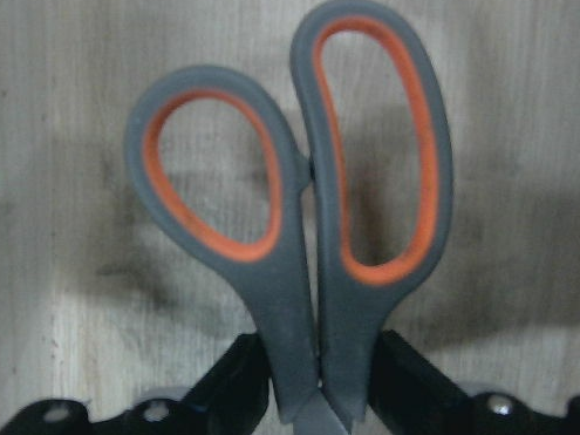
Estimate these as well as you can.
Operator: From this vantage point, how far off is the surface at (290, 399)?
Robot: 5.0 inches
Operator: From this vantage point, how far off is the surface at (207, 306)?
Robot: 6.4 inches
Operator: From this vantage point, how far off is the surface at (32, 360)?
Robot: 5.9 inches
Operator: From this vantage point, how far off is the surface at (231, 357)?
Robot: 4.8 inches
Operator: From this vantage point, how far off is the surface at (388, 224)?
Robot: 6.4 inches
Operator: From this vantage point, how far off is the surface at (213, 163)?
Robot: 6.2 inches
